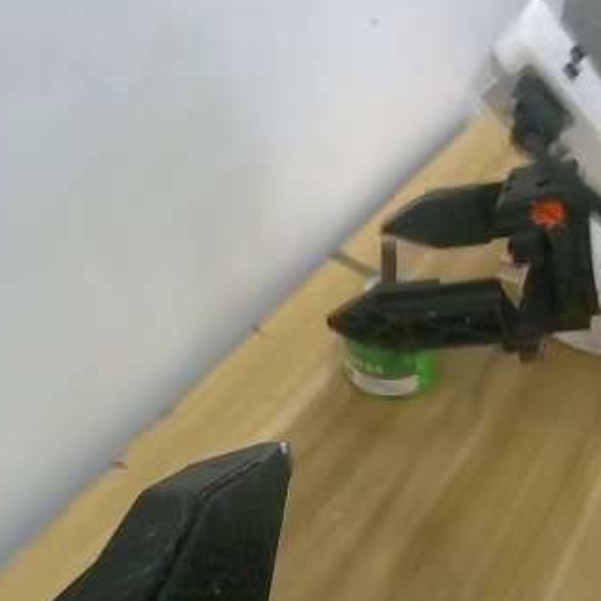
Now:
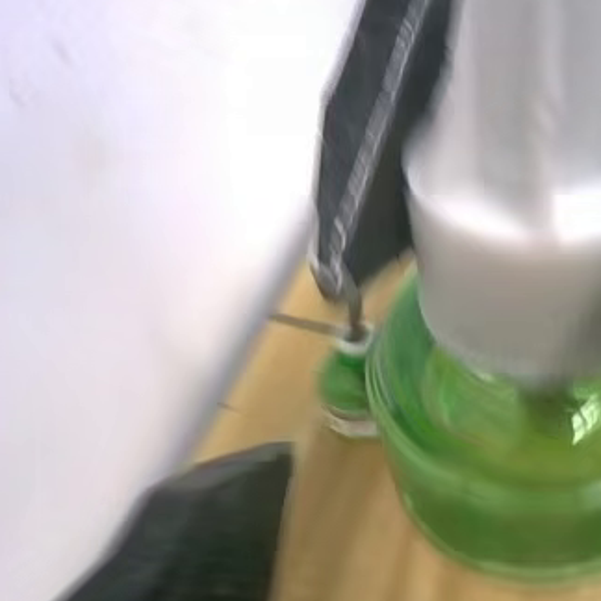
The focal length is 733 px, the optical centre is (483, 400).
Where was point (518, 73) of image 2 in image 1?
moved
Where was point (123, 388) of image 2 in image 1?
[149, 287]
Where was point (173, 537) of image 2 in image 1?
on the gripper
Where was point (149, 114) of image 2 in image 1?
[233, 22]
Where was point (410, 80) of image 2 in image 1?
moved
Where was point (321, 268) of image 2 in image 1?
moved
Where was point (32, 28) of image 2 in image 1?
out of view
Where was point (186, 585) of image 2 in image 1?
on the gripper
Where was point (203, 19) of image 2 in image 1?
out of view
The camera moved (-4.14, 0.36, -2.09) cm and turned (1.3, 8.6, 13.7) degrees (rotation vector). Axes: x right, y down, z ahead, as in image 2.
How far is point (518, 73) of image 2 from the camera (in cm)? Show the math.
Match in image 1: it moved, so can't triangulate
Estimated depth ≈ 6.3 cm
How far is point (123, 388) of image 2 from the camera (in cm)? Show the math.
Match in image 1: (149, 287)
Lens distortion: small
With the camera's turn undone = (149, 287) rotated by (-1.3, -8.6, -13.7) degrees = (-10, 398)
Shift in x = -10 - 123 = -133 px
Pixels from centre = -10 - 483 = -493 px
Depth = (focal length · move right - pixels from centre · move ahead) / shift = (733 · (-4.14) - (-493) · (-2.09)) / (-133) = (-3034.62 - 1030.37) / (-133) = -4064.99 / (-133) = 30.6 cm
